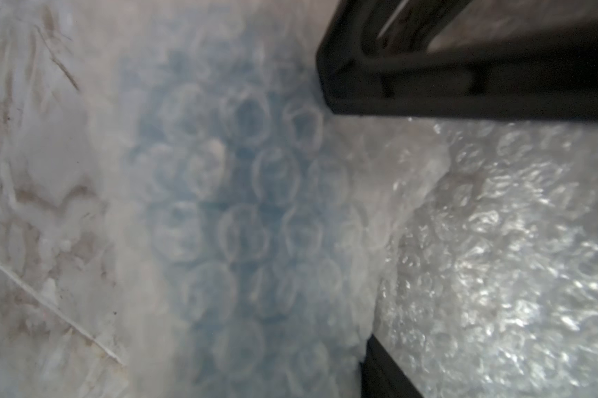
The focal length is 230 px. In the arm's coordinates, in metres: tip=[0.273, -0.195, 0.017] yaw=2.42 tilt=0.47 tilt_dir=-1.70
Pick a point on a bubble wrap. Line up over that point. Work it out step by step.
Bubble wrap: pixel (505, 244)
Going straight down, the gripper lands at: (299, 322)
Offset right in the image ~ 0.071 m
Offset up in the image ~ 0.039 m
Image right, in the arm's axes = (cos(yaw), sin(yaw)) = (cos(2.42), sin(2.42)) = (-0.751, 0.661)
Image up, in the arm's axes = (-sin(yaw), cos(yaw)) = (-0.661, -0.751)
Move = offset right * image right + offset up * image up = 0.071 * (-0.751, 0.661) + 0.039 * (-0.661, -0.751) = (-0.079, 0.018) m
New position = tip + move = (0.273, -0.195) + (-0.079, 0.018) = (0.194, -0.177) m
Length of the move = sqrt((-0.079)**2 + 0.018**2) = 0.081 m
Lined up before moving (within 0.02 m)? 0.081 >= 0.02, so no
